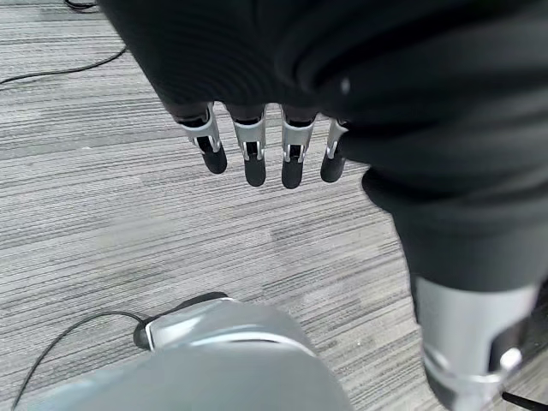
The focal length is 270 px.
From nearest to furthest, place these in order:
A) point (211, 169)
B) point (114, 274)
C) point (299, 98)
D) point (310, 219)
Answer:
point (299, 98), point (211, 169), point (114, 274), point (310, 219)

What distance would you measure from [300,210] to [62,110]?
1.788ft

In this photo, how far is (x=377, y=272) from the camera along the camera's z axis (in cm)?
70.0

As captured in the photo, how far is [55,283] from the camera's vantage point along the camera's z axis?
495 millimetres

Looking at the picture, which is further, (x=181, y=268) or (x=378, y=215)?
(x=378, y=215)

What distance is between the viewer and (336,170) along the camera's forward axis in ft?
0.581

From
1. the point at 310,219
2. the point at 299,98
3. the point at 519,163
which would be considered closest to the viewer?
the point at 519,163

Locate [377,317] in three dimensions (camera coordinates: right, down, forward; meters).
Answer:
(0.246, 0.239, 0.678)

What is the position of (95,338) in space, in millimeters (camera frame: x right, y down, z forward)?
(-343, 217, 504)

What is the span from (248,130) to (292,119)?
25mm

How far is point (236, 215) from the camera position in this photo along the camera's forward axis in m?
0.615

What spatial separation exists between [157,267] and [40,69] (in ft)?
1.545

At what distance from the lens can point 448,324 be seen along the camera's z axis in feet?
0.249

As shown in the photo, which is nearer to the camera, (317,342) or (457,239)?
(457,239)

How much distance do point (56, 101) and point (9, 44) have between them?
15.3 centimetres

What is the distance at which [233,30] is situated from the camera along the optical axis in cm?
5.7

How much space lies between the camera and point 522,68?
4.5 centimetres

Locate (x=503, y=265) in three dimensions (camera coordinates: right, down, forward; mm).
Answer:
(51, 10, 62)

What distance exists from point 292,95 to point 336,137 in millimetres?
68

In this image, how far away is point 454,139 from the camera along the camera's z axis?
0.054 meters

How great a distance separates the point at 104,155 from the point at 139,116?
4.43 inches

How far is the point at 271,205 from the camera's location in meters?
0.644

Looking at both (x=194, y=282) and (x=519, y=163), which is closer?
(x=519, y=163)
